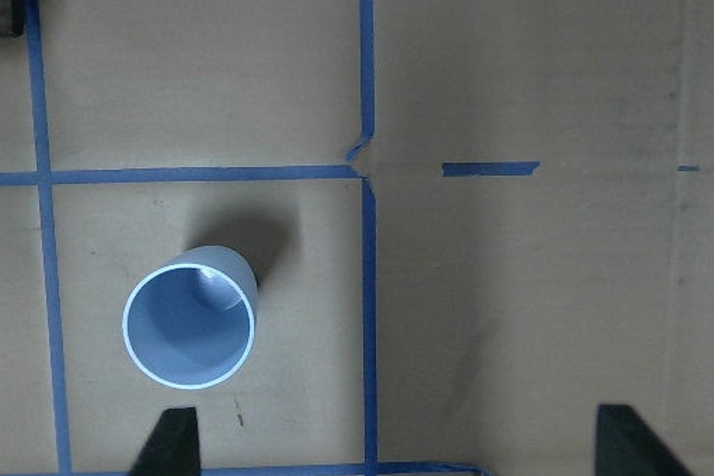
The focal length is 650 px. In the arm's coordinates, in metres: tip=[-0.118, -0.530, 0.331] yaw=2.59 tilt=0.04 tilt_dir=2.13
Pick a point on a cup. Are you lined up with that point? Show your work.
Cup: pixel (188, 318)
Spot straight below the gripper: (351, 201)
Error right in the image ~ -0.120 m
Error up in the image ~ -0.080 m
Image right, in the arm's axes = (cos(yaw), sin(yaw)) = (cos(2.59), sin(2.59)) = (-0.852, 0.524)
Image up, in the arm's axes = (-sin(yaw), cos(yaw)) = (-0.524, -0.852)
Move = error right * image right + error up * image up = -0.120 * (-0.852, 0.524) + (-0.080) * (-0.524, -0.852) = (0.144, 0.005) m
New position = tip + move = (-0.118, -0.530) + (0.144, 0.005) = (0.026, -0.525) m
Length of the move = sqrt(0.144**2 + 0.005**2) = 0.144 m
Lined up (within 0.02 m)? 0.144 >= 0.02, so no
